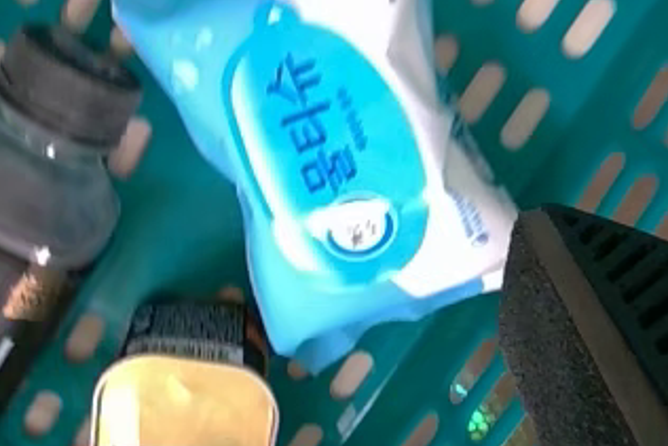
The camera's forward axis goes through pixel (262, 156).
Using a camera-centered coordinate system with x forward, y left, z up, where is the black screw lid, in centimeters?

21.8, 5.5, 2.0

The camera defines the axes x forward, y left, z up. What's the position of the dark bottle relative to it in centimeters?

21.9, 6.9, -1.1

Express the location of the wet wipes pack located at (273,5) relative to the camera as a 3D vector in centimeters, with the axes being x forward, y left, z up.

21.0, -0.3, 3.8

